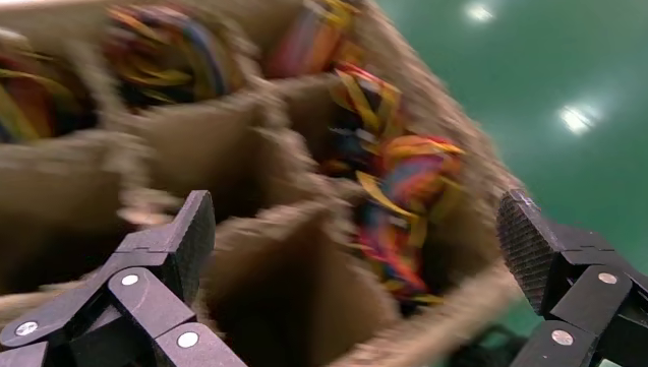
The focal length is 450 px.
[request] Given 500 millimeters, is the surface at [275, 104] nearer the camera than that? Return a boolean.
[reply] true
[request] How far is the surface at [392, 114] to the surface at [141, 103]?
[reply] About 171 millimeters, straight-line.
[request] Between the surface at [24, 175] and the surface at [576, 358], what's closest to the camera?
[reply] The surface at [576, 358] sits closer.
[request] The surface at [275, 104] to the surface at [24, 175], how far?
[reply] About 151 millimeters.
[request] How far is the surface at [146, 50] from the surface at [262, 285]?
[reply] I'd say 180 millimeters.
